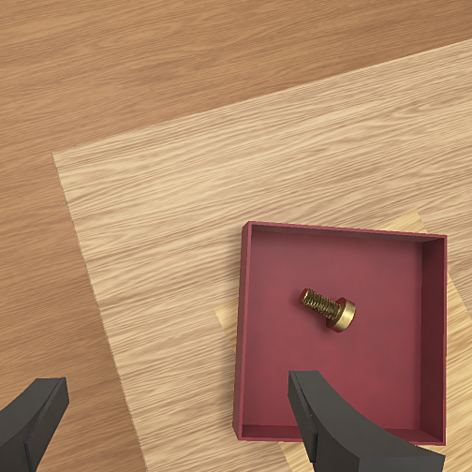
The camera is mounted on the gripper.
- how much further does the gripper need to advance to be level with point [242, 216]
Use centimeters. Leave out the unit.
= 35.0
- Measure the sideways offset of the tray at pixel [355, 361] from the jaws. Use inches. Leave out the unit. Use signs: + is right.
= 7.2
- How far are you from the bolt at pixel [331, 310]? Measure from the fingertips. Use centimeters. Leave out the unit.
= 33.9
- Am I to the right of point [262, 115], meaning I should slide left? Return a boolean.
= False
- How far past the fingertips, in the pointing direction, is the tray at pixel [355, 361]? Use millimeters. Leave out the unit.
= 291
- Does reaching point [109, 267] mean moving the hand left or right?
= left
